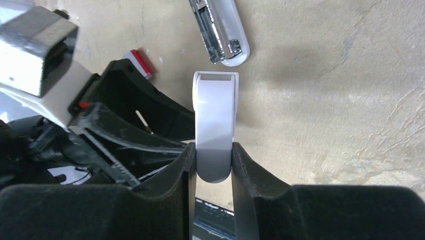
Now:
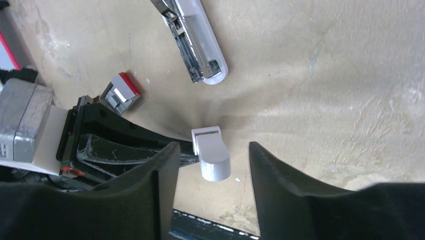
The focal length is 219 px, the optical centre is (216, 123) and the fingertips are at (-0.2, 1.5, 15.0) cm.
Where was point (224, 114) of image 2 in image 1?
[241, 100]
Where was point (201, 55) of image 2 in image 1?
[222, 33]
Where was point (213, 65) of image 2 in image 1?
[234, 45]
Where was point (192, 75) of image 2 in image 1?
[210, 55]
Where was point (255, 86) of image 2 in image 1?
[279, 70]
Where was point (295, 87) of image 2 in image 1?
[324, 73]
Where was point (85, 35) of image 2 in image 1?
[95, 8]
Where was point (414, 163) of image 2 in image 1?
out of view
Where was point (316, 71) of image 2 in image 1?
[351, 56]
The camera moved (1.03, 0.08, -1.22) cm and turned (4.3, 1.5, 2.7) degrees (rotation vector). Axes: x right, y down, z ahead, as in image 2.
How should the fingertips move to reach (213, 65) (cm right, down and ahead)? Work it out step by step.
In image 1: (234, 45)
Lens distortion: small
Without the rotation = (234, 45) rotated by (-4.3, -1.5, -2.7) degrees = (225, 63)
Parallax in x = 225 − 213 = 12 px
Pixels from centre = 225 − 216 = 9 px
Depth = (focal length × move right − pixels from centre × move ahead) / parallax = (219 × 1.03 − 9 × (-1.22)) / 12 = (225.57 − (-10.98)) / 12 = 236.55 / 12 = 19.7 cm
Right of the camera = (x − centre x) × depth / focal length = (213 − 216) × 19.7 / 219 = -0.3 cm
Down from the camera = (y − centre y) × depth / focal length = (65 − 123) × 19.7 / 219 = -5.2 cm
Offset = (right, down, depth) − fingertips = (-0.3, -5.2, 19.7) − (-0.2, 1.5, 15.0) = (-0.1, -6.7, 4.7) cm
Between the fingers? no
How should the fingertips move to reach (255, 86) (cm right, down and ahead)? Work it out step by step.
In image 1: (279, 70)
Lens distortion: small
Without the rotation = (279, 70) rotated by (-4.3, -1.5, -2.7) degrees = (270, 85)
Parallax in x = 270 − 255 = 15 px
Pixels from centre = 270 − 216 = 54 px
Depth = (focal length × move right − pixels from centre × move ahead) / parallax = (219 × 1.03 − 54 × (-1.22)) / 15 = (225.57 − (-65.88)) / 15 = 291.45 / 15 = 19.4 cm
Right of the camera = (x − centre x) × depth / focal length = (255 − 216) × 19.4 / 219 = 3.5 cm
Down from the camera = (y − centre y) × depth / focal length = (86 − 123) × 19.4 / 219 = -3.3 cm
Offset = (right, down, depth) − fingertips = (3.5, -3.3, 19.4) − (-0.2, 1.5, 15.0) = (3.7, -4.8, 4.4) cm
Between the fingers? no
